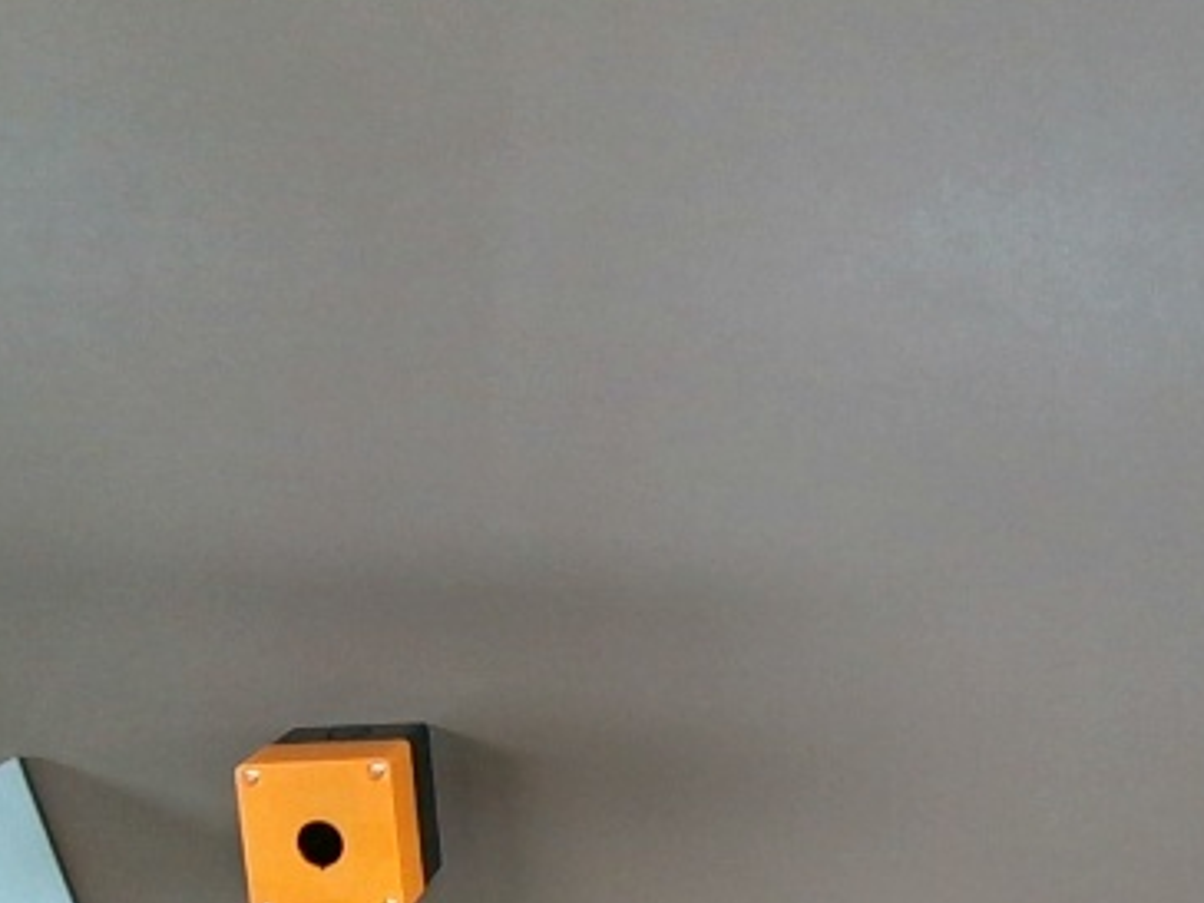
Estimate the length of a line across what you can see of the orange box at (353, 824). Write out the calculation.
True size ~ 8.4 cm
Edge pixels: (243, 834), (430, 818)
Apparent size = sqrt((430 - 243)**2 + (834 - 818)**2) = 188 px
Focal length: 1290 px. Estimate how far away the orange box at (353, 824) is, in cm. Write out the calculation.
Distance = focal length * true size / apparent size = 1290 * 8.4 / 188 = 57.6 cm
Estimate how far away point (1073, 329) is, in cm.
60.2
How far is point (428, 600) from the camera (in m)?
0.63
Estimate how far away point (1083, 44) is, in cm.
58.5
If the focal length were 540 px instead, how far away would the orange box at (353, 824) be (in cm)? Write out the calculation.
Distance = focal length * true size / apparent size = 540 * 8.4 / 188 = 24.1 cm
